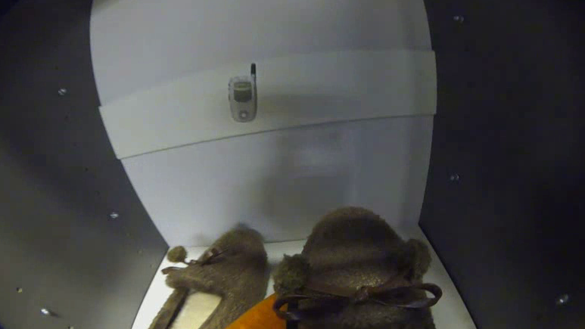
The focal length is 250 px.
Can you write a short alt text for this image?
Fuzzy brown slippers with bows sit in a white compartment between dark side panels.

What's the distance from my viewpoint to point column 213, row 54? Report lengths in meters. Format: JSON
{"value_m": 0.190}

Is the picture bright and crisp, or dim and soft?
Dim and somewhat soft

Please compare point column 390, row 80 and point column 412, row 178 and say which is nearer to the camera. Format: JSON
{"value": "point column 390, row 80"}

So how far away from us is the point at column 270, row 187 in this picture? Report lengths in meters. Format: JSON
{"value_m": 0.255}

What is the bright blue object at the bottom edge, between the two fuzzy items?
It's orange, not blue.

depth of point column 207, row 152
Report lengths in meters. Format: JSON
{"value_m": 0.238}

